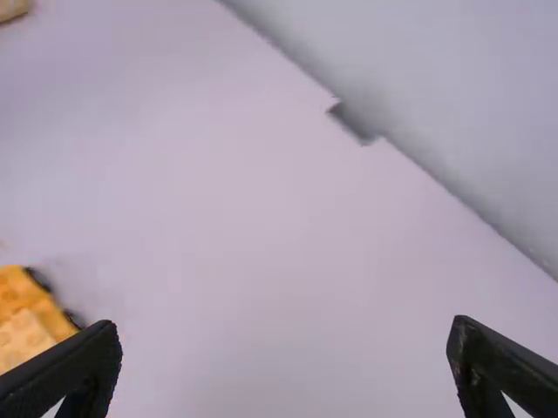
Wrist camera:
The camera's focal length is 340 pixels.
Depth of pixel (493, 276) from the viewer?
Answer:
approximately 357 millimeters
Estimate the camera's range to pixel (234, 179).
Answer:
approximately 354 millimeters
Checking: how far is pixel (345, 78) from my camera right now?
Answer:
approximately 430 millimeters
